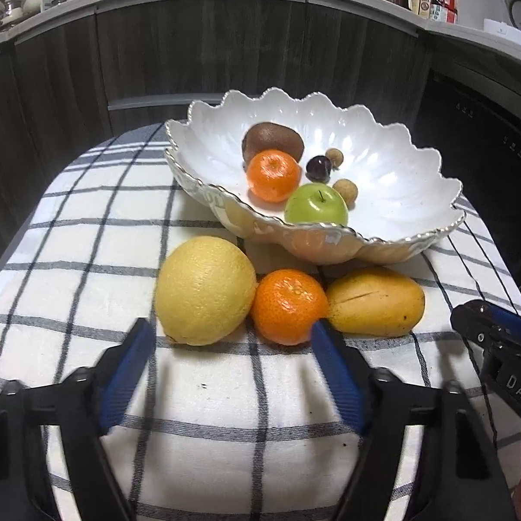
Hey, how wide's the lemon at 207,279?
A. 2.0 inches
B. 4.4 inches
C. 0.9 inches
A
